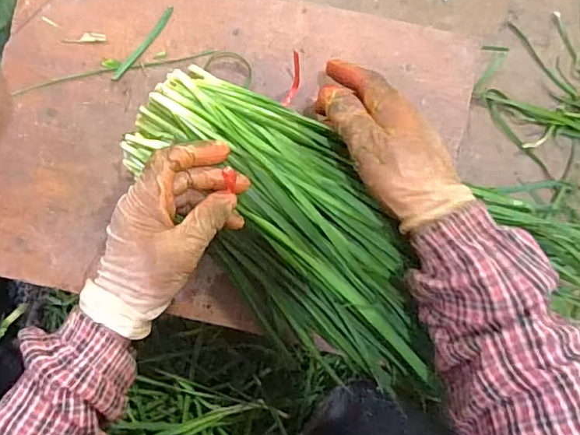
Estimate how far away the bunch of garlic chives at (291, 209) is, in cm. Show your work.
Opposite edges: (165, 77), (431, 383)
Real span ≈ 34.9 cm
Apparent span = √((431 - 165)² + (383 - 77)²) = 405 px
Focal length ≈ 490 px
Distance = focal length × real span / apparent span = 490 × 34.9 / 405 = 42.2 cm
